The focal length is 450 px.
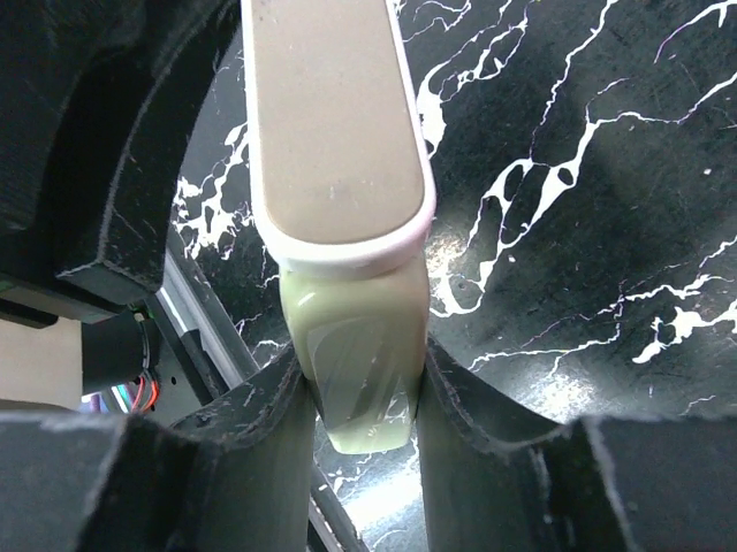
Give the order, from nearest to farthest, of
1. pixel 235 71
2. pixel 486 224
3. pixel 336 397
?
1. pixel 336 397
2. pixel 486 224
3. pixel 235 71

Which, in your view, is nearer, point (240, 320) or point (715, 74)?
point (715, 74)

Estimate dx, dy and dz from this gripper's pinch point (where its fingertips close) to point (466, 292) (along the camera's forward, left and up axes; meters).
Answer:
(0.049, -0.043, 0.014)

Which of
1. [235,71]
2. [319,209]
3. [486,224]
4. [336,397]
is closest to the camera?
[319,209]

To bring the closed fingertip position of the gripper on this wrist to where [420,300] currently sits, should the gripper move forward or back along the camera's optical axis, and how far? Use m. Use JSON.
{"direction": "back", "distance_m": 0.068}

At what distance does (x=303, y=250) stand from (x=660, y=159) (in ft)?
0.469

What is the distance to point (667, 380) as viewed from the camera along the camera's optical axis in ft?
0.525

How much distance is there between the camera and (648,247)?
15.8cm

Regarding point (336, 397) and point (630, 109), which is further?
point (630, 109)

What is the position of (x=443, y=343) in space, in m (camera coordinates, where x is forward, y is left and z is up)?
(0.207, -0.032, -0.029)

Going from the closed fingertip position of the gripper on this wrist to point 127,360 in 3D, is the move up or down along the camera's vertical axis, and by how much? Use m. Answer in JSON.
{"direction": "down", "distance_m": 0.035}

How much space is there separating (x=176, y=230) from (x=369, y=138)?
26.9 centimetres

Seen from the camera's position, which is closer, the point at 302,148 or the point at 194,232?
the point at 302,148

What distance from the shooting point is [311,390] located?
0.353 ft

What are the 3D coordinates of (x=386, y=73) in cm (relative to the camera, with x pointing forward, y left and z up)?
(7.7, -0.2, 3.5)

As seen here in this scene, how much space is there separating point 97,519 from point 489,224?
0.574ft

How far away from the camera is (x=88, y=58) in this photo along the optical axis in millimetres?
80

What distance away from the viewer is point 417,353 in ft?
0.311

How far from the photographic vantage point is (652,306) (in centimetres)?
16.0

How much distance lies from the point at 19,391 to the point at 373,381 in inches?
2.84

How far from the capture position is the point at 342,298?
77 millimetres

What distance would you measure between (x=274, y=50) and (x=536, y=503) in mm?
79

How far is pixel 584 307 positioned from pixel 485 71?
102 millimetres

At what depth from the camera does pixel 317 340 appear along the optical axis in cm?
8.6

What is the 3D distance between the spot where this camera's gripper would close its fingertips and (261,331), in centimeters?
14.0

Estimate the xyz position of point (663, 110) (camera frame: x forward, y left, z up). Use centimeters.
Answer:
(15.1, -9.8, 5.8)

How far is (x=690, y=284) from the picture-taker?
153 mm
